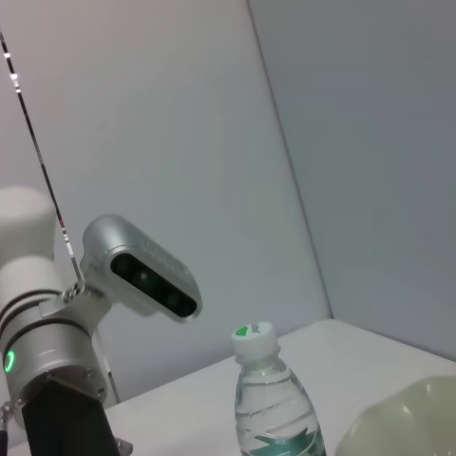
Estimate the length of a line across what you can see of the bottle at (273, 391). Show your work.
Real size ~ 5.0 cm
Endpoints: (234, 398), (303, 387)
Size in pixels = sqrt((303 - 234)**2 + (398 - 387)**2) = 70 px
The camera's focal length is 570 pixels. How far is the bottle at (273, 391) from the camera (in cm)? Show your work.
Distance = focal length * real size / size in pixels = 570 * 5.0 / 70 = 40.7 cm
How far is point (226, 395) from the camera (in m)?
0.740
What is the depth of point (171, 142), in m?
0.841
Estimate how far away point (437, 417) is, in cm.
49.7
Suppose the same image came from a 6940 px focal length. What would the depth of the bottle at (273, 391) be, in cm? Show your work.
Distance = focal length * real size / size in pixels = 6940 * 5.0 / 70 = 495.7 cm
